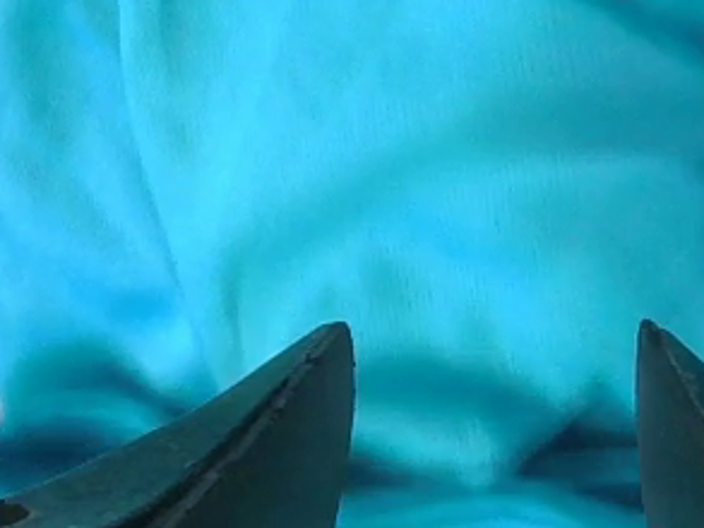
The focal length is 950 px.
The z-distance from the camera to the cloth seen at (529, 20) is 0.162 metres.
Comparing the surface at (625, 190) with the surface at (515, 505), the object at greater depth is the surface at (515, 505).
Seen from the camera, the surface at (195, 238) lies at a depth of 0.214 metres.
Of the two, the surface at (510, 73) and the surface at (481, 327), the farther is the surface at (481, 327).
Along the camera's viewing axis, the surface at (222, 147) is 0.204 metres out.
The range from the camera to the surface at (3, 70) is 0.212 metres.
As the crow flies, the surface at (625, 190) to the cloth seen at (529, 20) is 0.036 metres.
